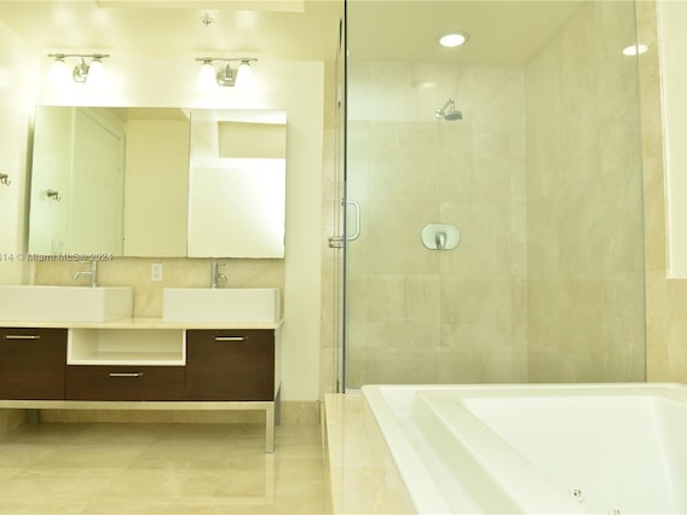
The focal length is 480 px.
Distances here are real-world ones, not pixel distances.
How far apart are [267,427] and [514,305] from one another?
4.43 ft

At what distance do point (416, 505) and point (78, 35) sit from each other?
3.15 meters

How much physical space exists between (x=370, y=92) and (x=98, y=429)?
7.83 ft

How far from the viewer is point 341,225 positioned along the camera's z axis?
2.26m

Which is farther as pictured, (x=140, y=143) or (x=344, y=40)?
(x=140, y=143)

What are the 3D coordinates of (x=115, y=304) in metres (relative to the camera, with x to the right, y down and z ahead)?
(-1.26, 0.26, 2.68)

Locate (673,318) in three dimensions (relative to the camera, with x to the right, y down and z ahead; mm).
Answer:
(1050, 194, 1531)

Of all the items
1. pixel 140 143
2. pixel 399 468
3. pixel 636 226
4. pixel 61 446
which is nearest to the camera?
pixel 399 468

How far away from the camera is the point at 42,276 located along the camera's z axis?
2954 millimetres

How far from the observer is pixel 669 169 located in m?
1.58

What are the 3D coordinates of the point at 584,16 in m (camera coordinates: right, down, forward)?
(1.06, -1.06, 2.12)

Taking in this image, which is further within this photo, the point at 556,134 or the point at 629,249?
the point at 556,134

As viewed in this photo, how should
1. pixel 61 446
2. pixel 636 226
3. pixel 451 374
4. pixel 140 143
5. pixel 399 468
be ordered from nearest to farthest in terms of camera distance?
1. pixel 399 468
2. pixel 636 226
3. pixel 451 374
4. pixel 61 446
5. pixel 140 143

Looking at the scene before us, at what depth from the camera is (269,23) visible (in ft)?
8.60

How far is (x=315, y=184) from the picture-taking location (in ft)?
9.95

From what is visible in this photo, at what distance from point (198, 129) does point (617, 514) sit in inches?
109

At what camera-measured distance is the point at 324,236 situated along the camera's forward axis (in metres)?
3.02

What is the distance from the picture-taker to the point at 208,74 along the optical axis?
119 inches

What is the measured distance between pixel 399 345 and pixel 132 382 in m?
1.35

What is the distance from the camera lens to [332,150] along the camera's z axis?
3.04 m

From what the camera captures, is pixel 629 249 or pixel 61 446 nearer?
pixel 629 249

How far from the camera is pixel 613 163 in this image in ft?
6.32

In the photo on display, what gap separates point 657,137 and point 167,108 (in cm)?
258
